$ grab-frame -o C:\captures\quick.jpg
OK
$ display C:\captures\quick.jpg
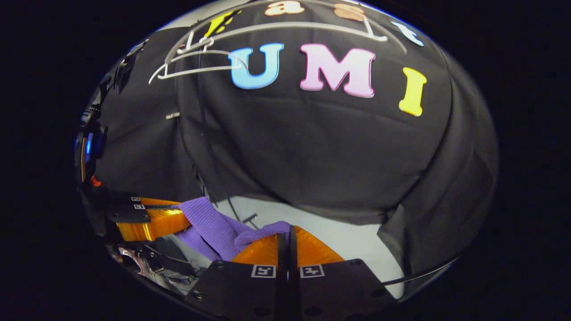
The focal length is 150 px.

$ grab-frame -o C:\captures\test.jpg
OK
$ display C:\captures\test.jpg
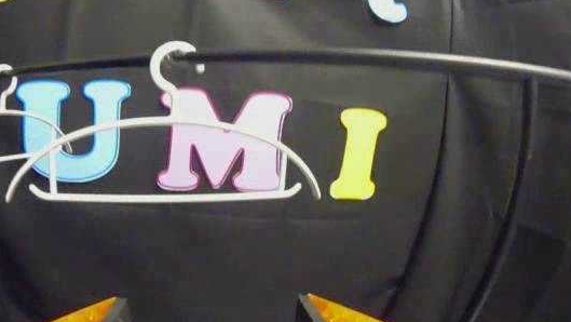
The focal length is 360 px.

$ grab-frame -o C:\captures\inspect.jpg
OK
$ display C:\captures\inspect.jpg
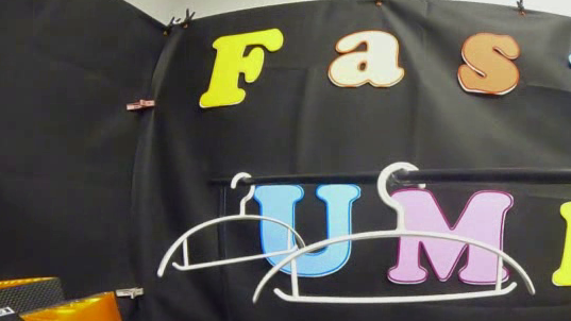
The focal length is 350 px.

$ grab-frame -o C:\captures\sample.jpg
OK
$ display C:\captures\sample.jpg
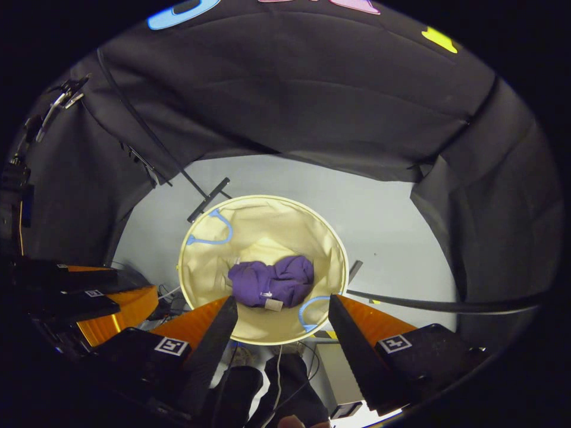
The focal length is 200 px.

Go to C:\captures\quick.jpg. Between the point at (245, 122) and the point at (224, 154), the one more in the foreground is the point at (245, 122).
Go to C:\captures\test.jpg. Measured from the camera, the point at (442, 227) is 112.1 centimetres away.
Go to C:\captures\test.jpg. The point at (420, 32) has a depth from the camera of 100.7 centimetres.
